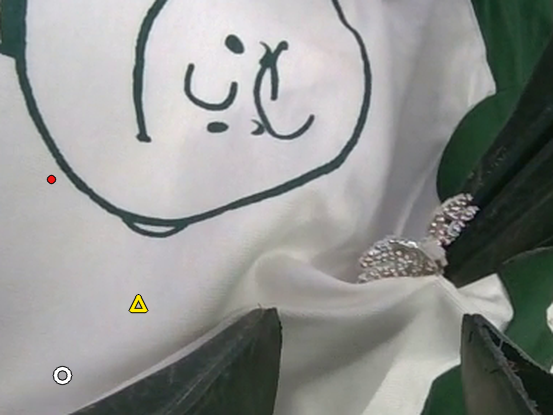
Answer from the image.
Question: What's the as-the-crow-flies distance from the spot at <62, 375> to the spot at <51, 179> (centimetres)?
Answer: 4.1 cm

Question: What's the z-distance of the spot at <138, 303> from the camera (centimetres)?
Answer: 14.8 cm

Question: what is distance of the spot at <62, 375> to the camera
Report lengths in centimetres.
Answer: 13.5 cm

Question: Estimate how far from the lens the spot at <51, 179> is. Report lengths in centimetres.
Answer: 14.0 cm

